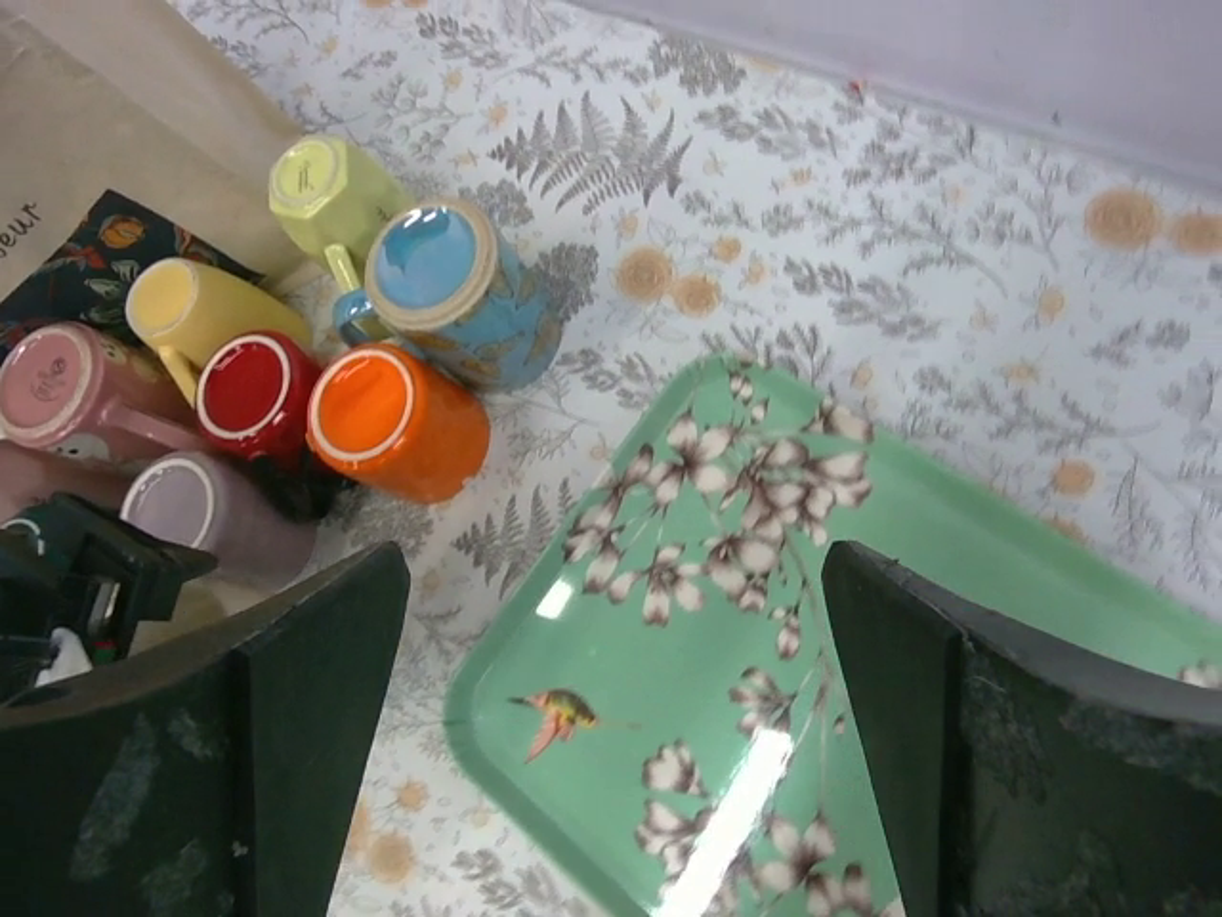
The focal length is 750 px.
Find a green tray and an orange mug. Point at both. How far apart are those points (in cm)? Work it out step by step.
Green tray: at (694, 778), depth ≈ 42.2 cm
Orange mug: at (396, 428), depth ≈ 43.4 cm
Offset across the image ≈ 26.2 cm
Depth offset = 43.4 - 42.2 = 1.2 cm
Total distance = √(offset across the image² + depth offset²) = √(26.2² + 1.2²) = 26.2 cm
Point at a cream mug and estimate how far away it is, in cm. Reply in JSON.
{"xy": [188, 306], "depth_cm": 47.6}
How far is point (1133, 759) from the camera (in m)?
0.061
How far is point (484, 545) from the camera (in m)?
0.495
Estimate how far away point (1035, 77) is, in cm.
44.0
